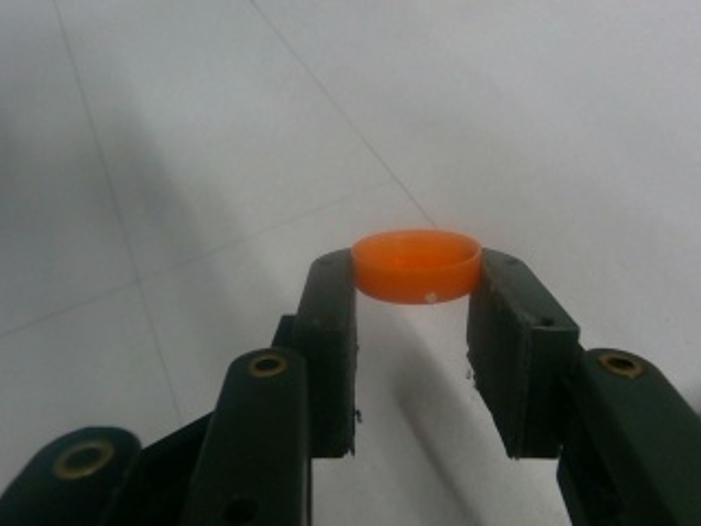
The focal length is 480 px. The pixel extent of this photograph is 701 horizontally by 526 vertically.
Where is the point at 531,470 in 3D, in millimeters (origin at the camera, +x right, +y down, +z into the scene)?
(43, 49, 110)

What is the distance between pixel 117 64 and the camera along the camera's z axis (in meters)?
0.220

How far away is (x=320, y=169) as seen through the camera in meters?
0.173

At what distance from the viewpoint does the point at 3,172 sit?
182 mm

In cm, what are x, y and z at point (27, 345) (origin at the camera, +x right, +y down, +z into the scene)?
(-9.1, 2.3, 13.8)

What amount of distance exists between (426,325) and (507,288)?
2.23 inches

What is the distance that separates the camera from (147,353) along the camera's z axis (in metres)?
0.134

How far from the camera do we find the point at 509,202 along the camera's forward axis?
159 mm

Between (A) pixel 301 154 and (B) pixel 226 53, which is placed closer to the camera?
(A) pixel 301 154

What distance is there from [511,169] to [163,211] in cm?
12.3

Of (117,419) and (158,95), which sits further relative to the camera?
(158,95)

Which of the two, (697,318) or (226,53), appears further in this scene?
(226,53)

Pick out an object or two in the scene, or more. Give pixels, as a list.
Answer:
- orange ring (417, 264)

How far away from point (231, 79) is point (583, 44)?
0.526 ft

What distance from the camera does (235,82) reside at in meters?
0.207

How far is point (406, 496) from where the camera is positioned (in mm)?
109

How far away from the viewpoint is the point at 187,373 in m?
0.130

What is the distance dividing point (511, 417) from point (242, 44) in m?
0.211
